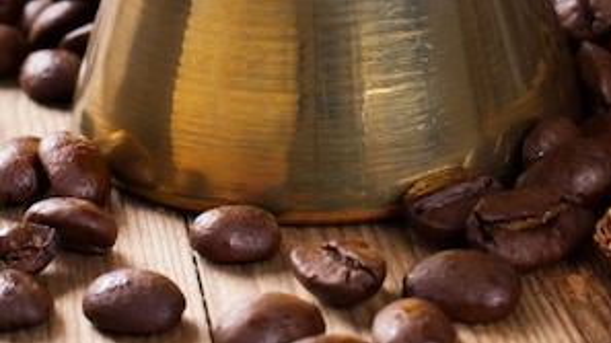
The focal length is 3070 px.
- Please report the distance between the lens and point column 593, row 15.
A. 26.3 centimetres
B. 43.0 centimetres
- B
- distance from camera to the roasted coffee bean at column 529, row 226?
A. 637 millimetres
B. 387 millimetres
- B
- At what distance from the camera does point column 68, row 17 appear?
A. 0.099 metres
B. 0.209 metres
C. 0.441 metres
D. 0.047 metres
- C
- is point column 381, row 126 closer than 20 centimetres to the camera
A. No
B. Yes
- A
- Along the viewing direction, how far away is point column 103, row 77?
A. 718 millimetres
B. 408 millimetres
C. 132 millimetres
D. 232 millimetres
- B
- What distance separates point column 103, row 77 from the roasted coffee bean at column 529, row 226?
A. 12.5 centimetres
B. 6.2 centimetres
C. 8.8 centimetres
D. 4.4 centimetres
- B
